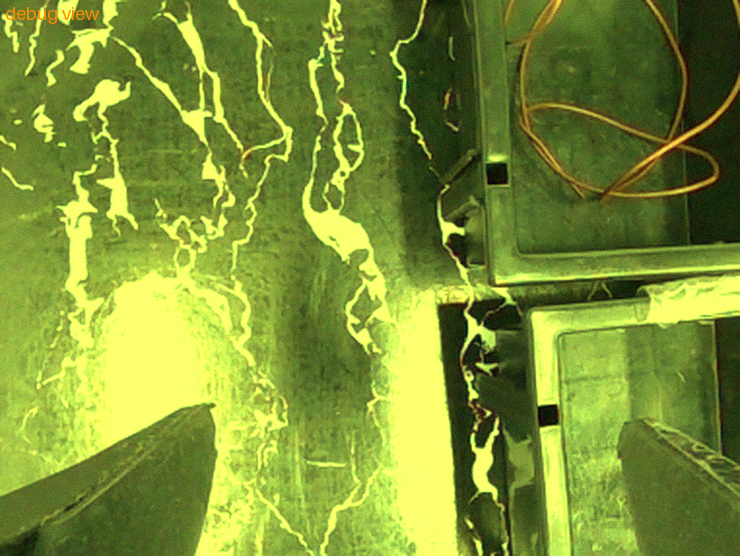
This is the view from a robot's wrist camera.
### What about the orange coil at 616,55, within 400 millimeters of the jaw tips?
yes

